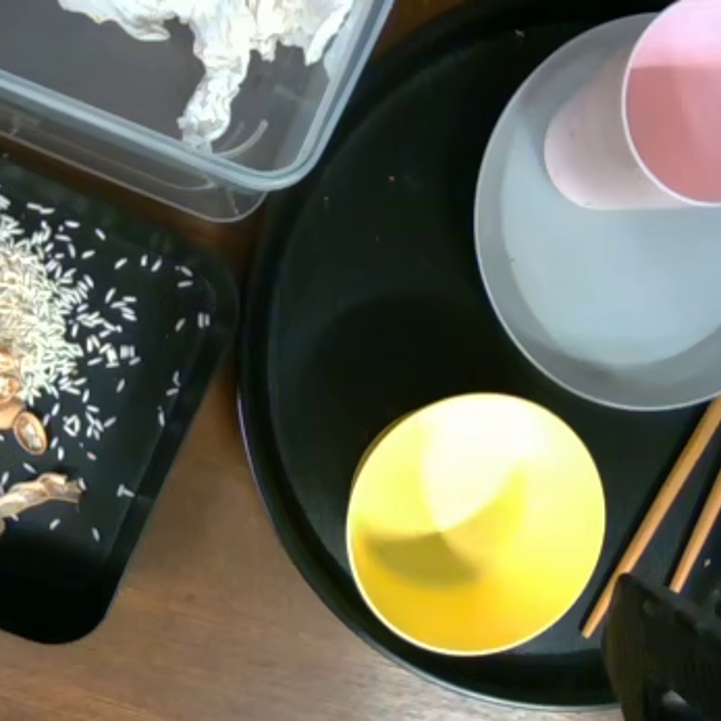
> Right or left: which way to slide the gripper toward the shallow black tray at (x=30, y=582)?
left
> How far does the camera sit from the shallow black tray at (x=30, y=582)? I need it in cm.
32.4 cm
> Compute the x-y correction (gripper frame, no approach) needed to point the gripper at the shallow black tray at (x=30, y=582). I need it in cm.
12.3 cm left / 16.0 cm down
